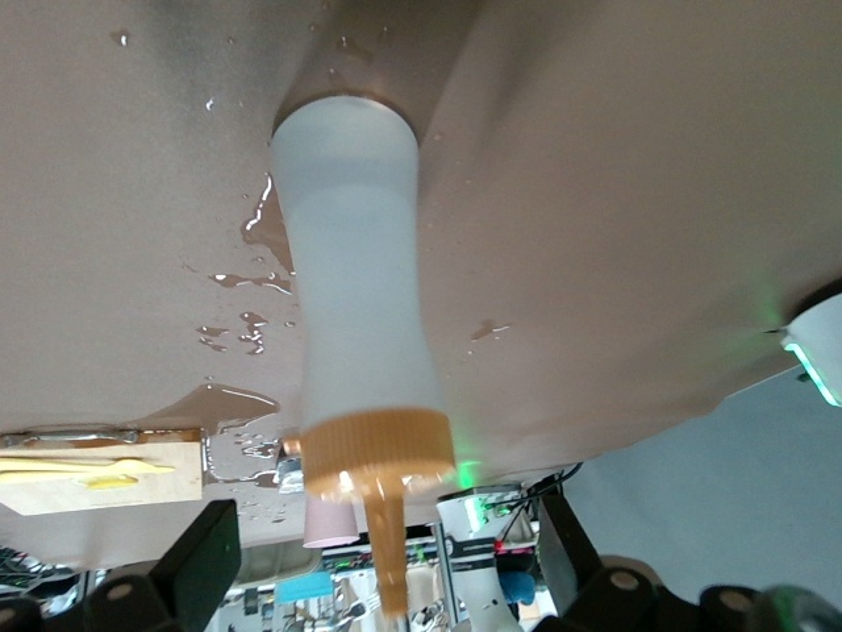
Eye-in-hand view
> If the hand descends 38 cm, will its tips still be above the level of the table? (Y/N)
N
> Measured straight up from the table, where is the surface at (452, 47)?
approximately 0.0 cm
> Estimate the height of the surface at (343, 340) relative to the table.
approximately 11.0 cm
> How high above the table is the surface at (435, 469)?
approximately 15.8 cm
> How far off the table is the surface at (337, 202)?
approximately 4.9 cm
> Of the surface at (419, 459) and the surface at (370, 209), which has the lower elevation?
the surface at (370, 209)
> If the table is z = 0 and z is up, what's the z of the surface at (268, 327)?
approximately 0.0 cm
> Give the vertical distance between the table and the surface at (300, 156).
approximately 2.2 cm
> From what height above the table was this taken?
approximately 19.1 cm
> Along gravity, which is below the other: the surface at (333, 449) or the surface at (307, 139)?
the surface at (307, 139)
